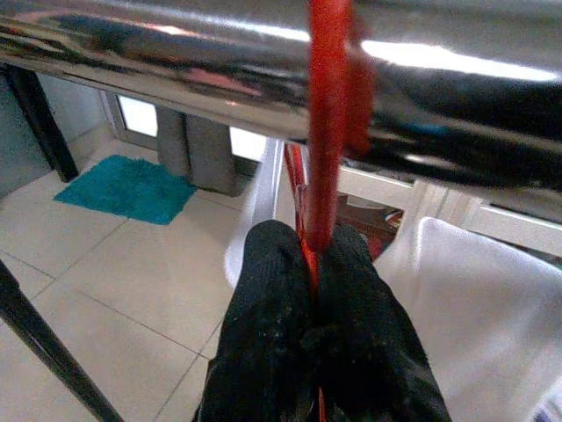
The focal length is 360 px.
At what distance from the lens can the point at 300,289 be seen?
66 mm

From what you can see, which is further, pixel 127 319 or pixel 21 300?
pixel 127 319

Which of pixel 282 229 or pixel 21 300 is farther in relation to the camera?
pixel 21 300

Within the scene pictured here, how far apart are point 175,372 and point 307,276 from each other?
91.0 cm

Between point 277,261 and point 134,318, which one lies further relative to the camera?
point 134,318

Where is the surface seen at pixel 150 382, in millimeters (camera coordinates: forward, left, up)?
(833, 308, -414)

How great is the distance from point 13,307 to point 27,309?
0.047 ft

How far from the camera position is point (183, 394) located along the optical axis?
818 mm

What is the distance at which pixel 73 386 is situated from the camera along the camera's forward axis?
38.8 centimetres

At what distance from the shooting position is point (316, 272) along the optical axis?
7.2 cm

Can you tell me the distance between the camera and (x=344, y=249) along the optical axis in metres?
0.073

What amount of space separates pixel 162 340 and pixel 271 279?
37.55 inches

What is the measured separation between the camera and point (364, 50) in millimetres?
62

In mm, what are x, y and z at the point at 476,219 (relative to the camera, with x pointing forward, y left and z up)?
(665, -368, -22)

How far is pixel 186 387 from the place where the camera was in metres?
0.829

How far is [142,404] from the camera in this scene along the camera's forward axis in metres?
0.798

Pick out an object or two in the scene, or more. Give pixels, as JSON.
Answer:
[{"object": "red hanger", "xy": [327, 132]}]

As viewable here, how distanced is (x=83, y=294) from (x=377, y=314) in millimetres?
1134
